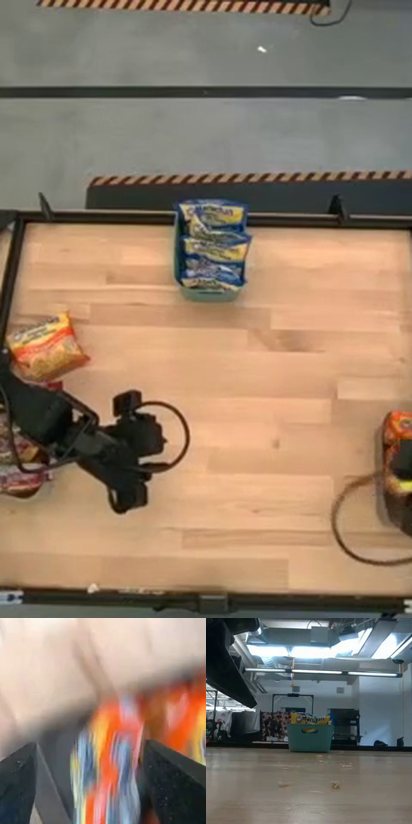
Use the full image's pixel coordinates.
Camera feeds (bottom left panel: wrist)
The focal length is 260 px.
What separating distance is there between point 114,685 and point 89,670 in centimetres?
2.6

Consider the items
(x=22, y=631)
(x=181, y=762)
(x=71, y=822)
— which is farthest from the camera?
(x=71, y=822)

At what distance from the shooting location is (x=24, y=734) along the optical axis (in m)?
0.231

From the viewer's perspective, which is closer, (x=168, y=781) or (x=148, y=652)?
(x=168, y=781)

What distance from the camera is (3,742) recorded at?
0.231 m

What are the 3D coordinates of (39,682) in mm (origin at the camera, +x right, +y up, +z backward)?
(-56, 34, -223)

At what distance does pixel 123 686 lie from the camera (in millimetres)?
228

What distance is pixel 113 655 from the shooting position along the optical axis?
0.223 m

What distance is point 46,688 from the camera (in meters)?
0.225

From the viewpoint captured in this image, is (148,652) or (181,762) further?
(148,652)

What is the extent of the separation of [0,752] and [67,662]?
0.339 feet

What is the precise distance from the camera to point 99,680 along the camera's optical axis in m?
0.226

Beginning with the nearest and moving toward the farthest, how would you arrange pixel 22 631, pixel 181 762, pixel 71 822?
pixel 181 762, pixel 22 631, pixel 71 822

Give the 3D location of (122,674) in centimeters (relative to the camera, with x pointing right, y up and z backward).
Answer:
(1.6, 4.1, -22.7)

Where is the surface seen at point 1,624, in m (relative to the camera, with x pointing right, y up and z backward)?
(-0.087, 0.084, -0.212)

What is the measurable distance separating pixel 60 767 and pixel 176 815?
164mm

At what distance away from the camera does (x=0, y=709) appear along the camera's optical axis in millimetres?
225

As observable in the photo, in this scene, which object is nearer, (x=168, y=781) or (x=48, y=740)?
(x=168, y=781)

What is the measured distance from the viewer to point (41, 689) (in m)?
0.225

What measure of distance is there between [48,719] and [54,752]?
0.101 ft

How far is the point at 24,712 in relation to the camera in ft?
0.746

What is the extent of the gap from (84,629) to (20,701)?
84 millimetres

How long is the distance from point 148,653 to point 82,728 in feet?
0.281
